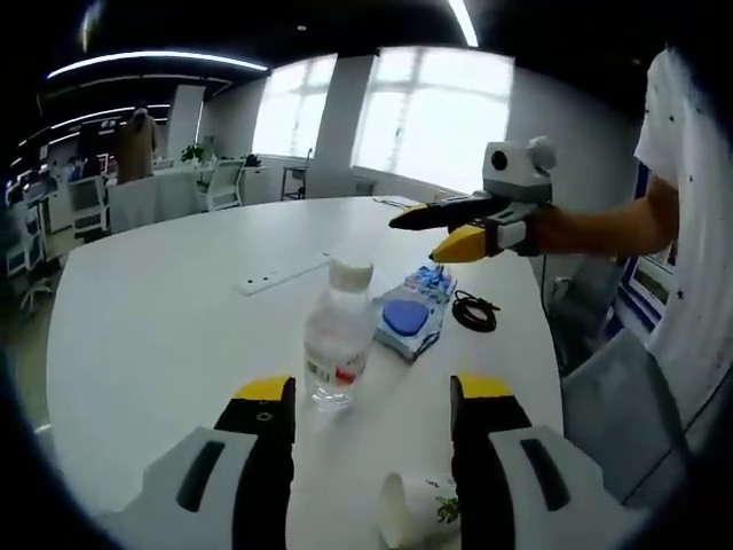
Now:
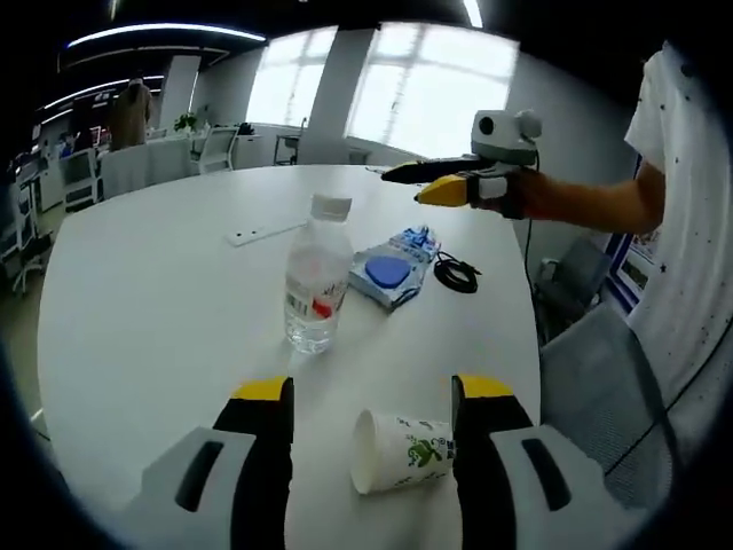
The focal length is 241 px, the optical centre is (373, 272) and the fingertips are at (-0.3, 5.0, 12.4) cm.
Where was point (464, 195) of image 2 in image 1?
[482, 247]
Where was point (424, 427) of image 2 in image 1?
[451, 486]
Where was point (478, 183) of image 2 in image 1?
[496, 232]
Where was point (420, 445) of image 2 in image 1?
[450, 504]
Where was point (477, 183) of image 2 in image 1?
[495, 232]
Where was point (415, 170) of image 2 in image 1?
[425, 214]
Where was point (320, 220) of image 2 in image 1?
[338, 291]
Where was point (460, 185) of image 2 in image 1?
[479, 237]
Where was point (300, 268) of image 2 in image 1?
[320, 338]
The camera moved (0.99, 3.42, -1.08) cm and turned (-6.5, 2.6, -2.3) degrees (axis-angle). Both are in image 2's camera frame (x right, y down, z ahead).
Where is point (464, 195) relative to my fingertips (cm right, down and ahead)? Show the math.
Match in image 1: (482, 247)
Lens distortion: too large to triangulate
Estimated depth ≈ 20.7 cm
Right of the camera ≈ 8.5 cm
Down from the camera ≈ -7.2 cm
From the fingertips = (right, down, depth) − fingertips = (8.5, -7.2, 20.7) − (-0.3, 5.0, 12.4) = (8.8, -12.2, 8.3) cm
Between the fingers? no
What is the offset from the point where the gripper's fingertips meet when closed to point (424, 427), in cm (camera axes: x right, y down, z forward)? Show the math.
Match in image 1: (451, 486)
Lens distortion: too large to triangulate
Estimated depth ≈ 15.6 cm
Right of the camera ≈ 4.0 cm
Down from the camera ≈ 12.1 cm
From the fingertips = (right, down, depth) − fingertips = (4.0, 12.1, 15.6) − (-0.3, 5.0, 12.4) = (4.3, 7.1, 3.2) cm
Between the fingers? no
